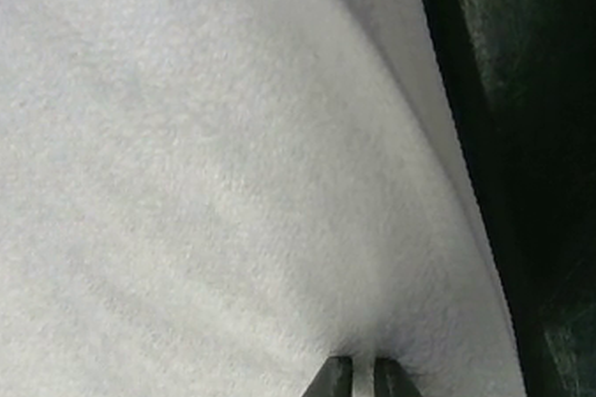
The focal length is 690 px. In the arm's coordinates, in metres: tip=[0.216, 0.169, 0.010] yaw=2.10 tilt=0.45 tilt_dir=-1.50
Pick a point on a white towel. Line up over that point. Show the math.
White towel: at (129, 159)
Spot straight below the gripper: (366, 369)
Gap right in the image ≈ -0.049 m
Gap up in the image ≈ 0.044 m
Image right, in the arm's axes = (cos(yaw), sin(yaw)) = (cos(2.10), sin(2.10)) = (-0.505, 0.863)
Image up, in the arm's axes = (-sin(yaw), cos(yaw)) = (-0.863, -0.505)
Move = gap right × image right + gap up × image up = -0.049 × (-0.505, 0.863) + 0.044 × (-0.863, -0.505) = (-0.013, -0.065) m
Goal = tip + move = (0.216, 0.169) + (-0.013, -0.065) = (0.203, 0.104) m
Distance to move = √((-0.013)² + (-0.065)²) = 0.066 m
Lined up before the move (within 0.02 m)? 0.066 ≥ 0.02, so no
